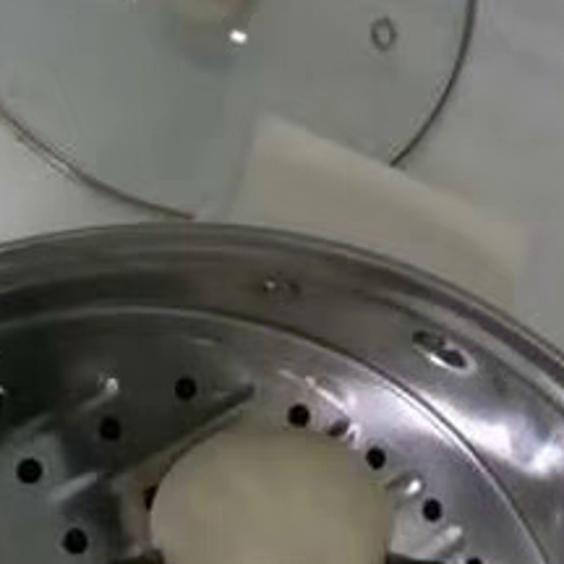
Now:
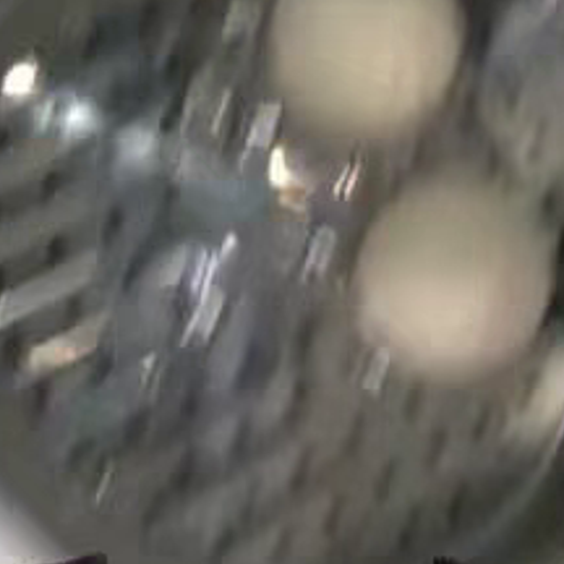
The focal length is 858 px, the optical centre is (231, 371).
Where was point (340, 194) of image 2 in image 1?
out of view
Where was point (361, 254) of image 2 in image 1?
out of view
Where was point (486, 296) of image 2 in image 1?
out of view
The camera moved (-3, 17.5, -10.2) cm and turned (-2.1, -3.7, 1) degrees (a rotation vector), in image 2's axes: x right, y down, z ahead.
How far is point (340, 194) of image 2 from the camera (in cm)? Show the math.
In image 1: out of view, so can't triangulate
Depth by eye ≈ 34.0 cm
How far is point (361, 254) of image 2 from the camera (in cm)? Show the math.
In image 1: out of view, so can't triangulate
Depth by eye ≈ 33.6 cm
